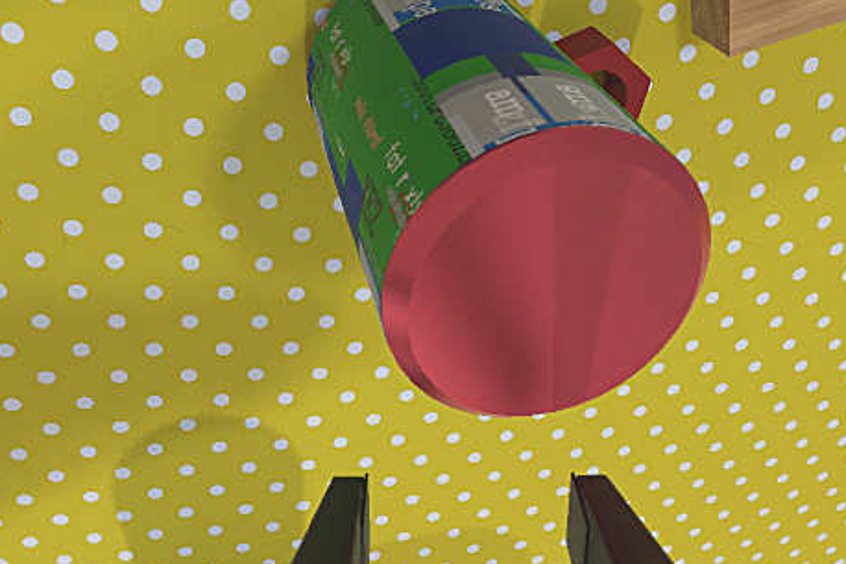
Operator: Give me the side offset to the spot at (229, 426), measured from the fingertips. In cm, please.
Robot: 8.0 centimeters to the left.
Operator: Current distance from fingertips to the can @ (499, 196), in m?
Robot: 0.065 meters.
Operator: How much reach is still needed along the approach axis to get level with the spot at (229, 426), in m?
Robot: 0.135 meters.
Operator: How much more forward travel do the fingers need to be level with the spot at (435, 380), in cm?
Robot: 0.5 centimeters.
